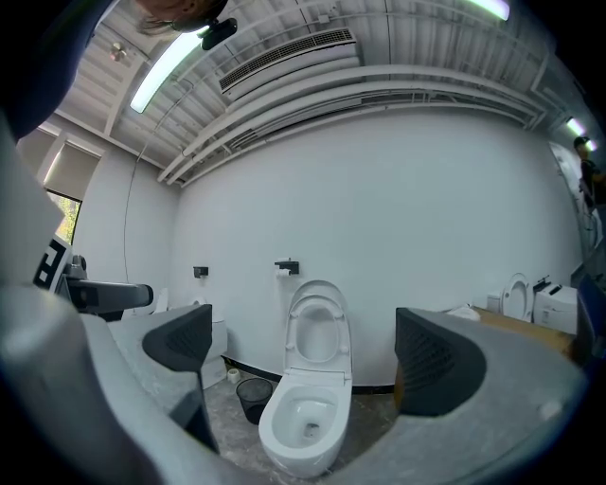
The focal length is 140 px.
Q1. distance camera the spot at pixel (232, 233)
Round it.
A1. Around 56 inches.

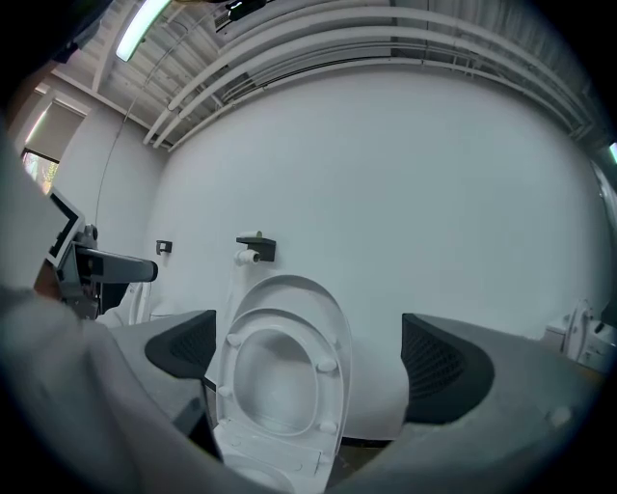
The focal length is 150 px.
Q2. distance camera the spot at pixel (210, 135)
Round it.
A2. Around 46 inches.

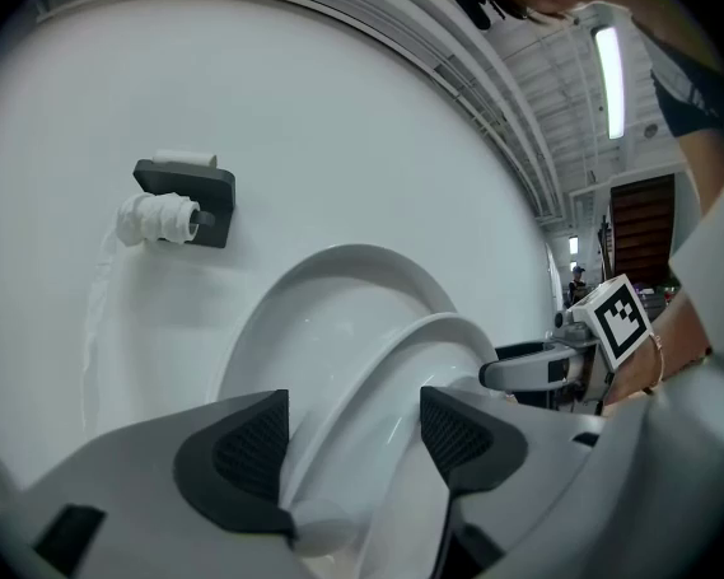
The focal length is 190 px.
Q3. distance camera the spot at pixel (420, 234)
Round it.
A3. Around 24 inches.

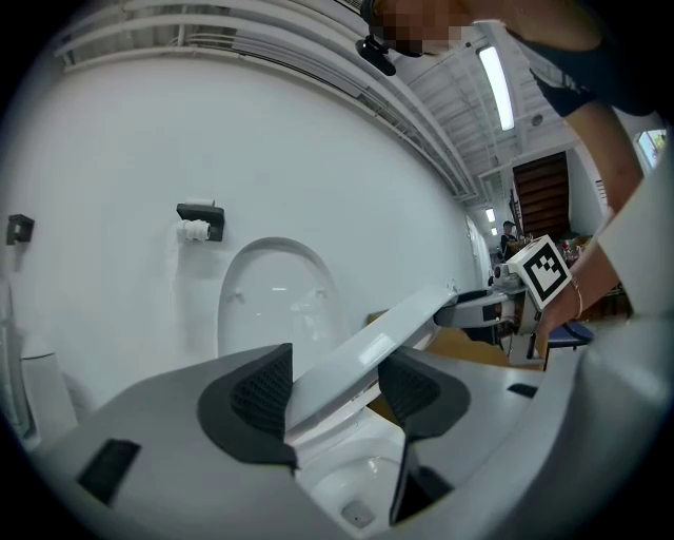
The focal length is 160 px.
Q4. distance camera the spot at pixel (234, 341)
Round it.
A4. Around 13 inches.

